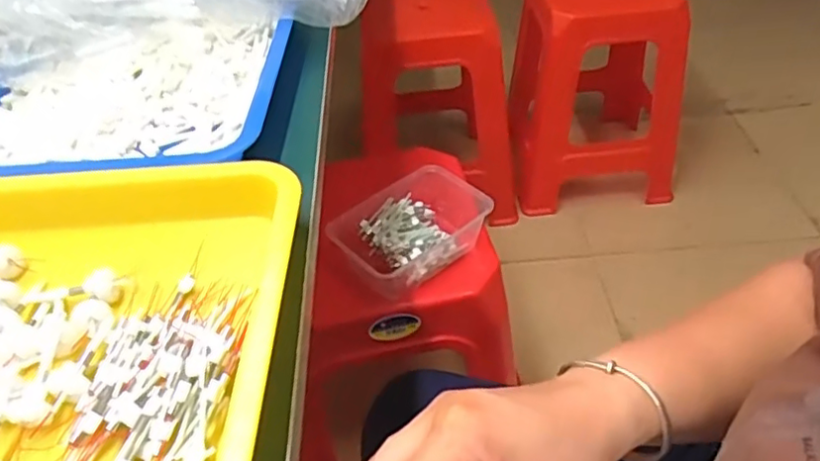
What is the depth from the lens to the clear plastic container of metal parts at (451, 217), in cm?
72.6
